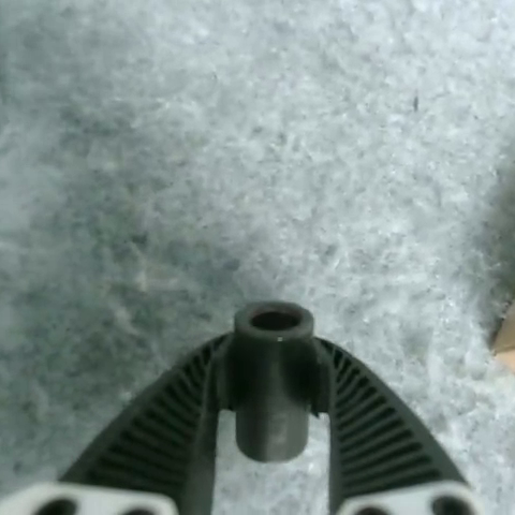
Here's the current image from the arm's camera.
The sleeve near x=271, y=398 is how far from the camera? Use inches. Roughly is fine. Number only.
4
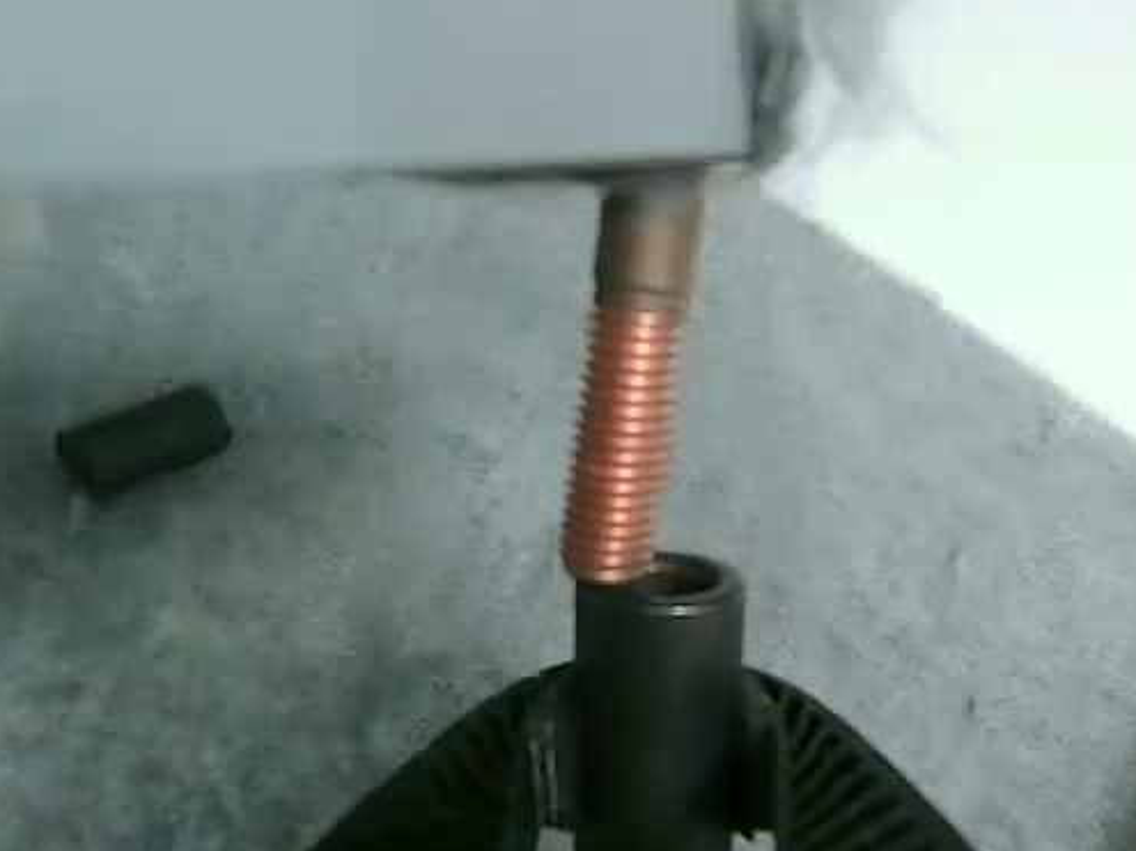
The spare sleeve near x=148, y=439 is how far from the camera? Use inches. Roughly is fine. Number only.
9
